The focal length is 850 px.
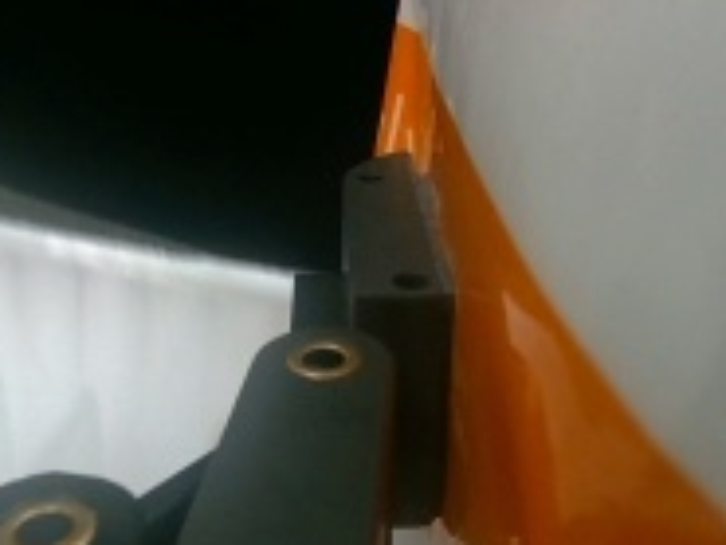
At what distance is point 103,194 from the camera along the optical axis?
3.512ft

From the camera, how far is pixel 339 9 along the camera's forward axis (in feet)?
2.907

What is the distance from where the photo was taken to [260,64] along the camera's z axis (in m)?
0.933

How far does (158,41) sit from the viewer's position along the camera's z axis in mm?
939

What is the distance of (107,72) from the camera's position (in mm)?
972

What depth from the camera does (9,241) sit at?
0.193 metres

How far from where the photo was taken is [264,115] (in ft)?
3.165

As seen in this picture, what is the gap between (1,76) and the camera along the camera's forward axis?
0.999 meters
